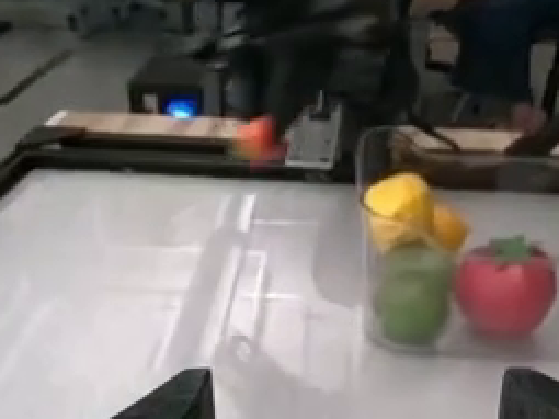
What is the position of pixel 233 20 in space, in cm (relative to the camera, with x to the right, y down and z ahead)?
(-3.3, -13.5, 52.8)

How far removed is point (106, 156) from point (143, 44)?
4.043m

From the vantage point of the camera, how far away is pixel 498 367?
0.486 meters

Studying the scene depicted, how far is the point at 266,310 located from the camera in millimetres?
550

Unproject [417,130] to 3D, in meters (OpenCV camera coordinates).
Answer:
(0.145, -0.081, 0.753)

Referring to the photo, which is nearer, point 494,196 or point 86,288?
point 86,288

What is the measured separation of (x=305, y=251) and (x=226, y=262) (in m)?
0.071

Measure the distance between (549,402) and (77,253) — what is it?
1.899ft

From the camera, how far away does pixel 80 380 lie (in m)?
0.474

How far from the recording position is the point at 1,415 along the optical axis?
44.6cm

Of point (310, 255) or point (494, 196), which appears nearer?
point (310, 255)

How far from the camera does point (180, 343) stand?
20.15 inches

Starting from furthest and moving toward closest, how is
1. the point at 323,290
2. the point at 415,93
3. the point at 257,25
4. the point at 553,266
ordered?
the point at 415,93
the point at 323,290
the point at 257,25
the point at 553,266

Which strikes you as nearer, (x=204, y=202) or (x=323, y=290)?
(x=323, y=290)

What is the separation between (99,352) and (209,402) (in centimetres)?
43.1

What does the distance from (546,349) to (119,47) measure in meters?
4.410

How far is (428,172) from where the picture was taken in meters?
0.743

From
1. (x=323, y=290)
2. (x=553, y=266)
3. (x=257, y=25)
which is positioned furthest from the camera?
(x=323, y=290)

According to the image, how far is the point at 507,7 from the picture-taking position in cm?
241.6

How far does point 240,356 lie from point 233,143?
1.228 feet

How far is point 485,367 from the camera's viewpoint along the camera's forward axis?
0.487m

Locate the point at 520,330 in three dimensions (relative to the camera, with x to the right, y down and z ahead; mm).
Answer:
(169, 85, 488)

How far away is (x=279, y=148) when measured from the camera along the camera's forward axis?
541mm
